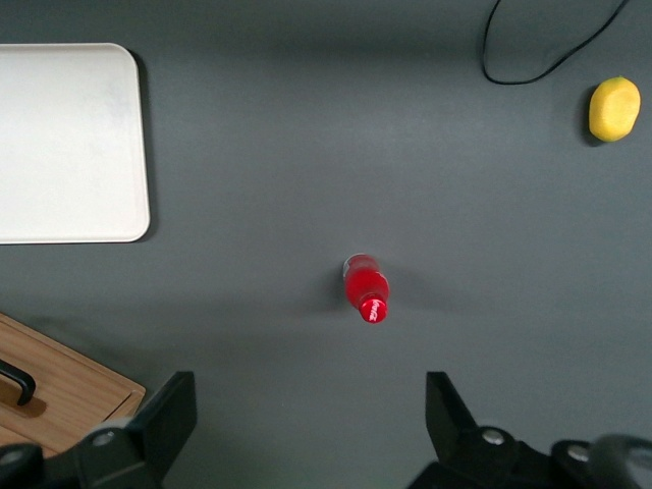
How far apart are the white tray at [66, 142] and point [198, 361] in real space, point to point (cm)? 36.9 cm
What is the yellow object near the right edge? A lemon, real or toy
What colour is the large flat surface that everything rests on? Grey
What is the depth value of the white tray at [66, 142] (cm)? 55.0 cm
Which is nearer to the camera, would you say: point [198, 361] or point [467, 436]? point [467, 436]
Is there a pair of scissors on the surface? No, there are no scissors in view.
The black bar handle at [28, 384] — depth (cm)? 47.6 cm
